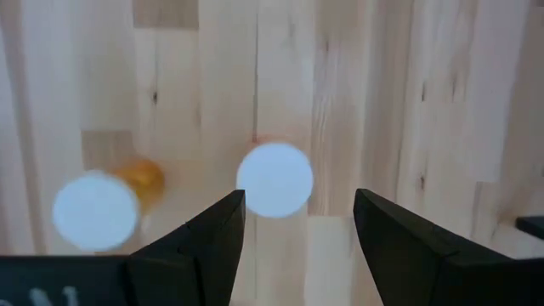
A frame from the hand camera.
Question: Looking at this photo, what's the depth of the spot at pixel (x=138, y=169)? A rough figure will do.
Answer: Approximately 8 inches.

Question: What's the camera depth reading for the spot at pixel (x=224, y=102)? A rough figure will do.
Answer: Approximately 8 inches.

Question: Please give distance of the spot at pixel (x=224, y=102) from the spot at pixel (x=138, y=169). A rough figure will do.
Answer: Approximately 3 inches.

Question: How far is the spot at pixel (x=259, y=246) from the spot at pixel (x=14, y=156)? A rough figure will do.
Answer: Approximately 8 inches.

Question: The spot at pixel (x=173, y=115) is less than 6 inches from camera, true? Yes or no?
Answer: No.

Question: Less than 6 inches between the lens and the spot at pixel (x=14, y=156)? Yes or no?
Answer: No.

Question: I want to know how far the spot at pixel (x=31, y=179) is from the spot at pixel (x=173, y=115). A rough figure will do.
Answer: Approximately 5 inches.

